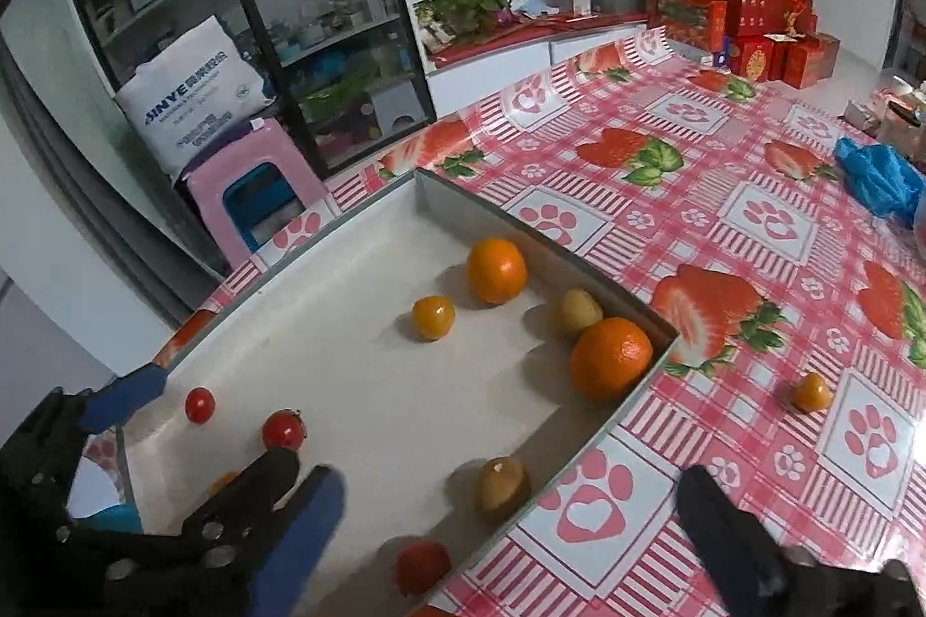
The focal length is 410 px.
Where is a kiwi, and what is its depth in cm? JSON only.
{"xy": [501, 485], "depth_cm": 15.9}
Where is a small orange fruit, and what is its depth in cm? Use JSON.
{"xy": [433, 317], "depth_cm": 21.3}
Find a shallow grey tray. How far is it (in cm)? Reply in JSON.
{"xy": [515, 227], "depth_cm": 22.5}
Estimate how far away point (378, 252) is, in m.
0.269
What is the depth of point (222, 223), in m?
0.809
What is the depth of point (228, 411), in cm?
21.6
